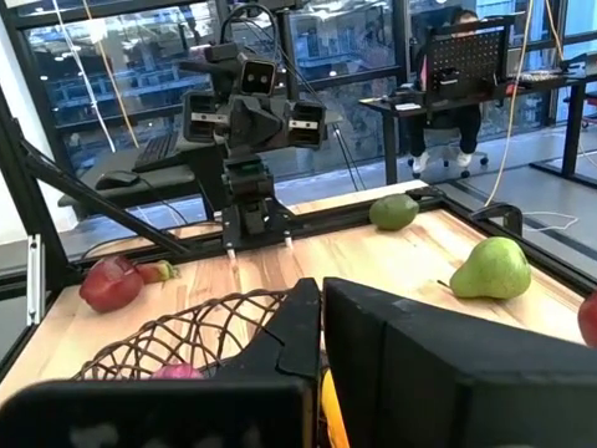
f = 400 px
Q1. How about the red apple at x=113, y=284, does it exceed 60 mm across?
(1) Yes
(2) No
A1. 1

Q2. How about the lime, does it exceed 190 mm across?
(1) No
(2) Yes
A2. 1

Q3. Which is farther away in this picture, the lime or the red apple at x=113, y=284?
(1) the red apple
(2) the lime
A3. 2

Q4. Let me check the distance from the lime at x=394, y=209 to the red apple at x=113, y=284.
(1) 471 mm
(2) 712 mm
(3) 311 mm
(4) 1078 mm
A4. 1

